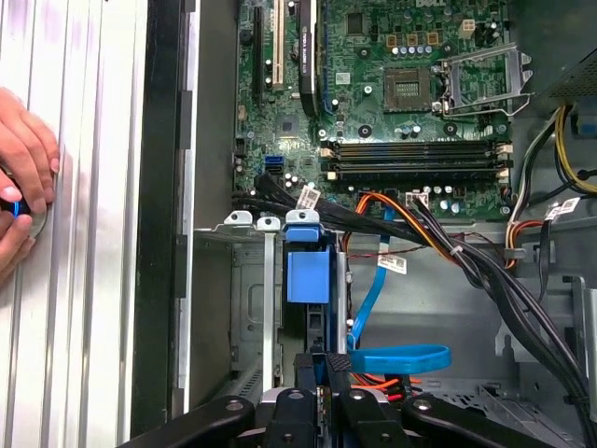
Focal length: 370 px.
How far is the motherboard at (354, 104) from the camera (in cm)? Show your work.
Real size ≈ 24.6 cm
Edges: (237, 101), (510, 110)
Size in the image = sqrt((510 - 237)^2 + (110 - 101)^2) = 273 px
Distance = focal length * real size / size in the image = 370 * 24.6 / 273 = 33.3 cm
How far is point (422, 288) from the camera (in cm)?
34.1
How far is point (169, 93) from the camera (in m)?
0.191
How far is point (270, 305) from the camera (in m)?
0.195
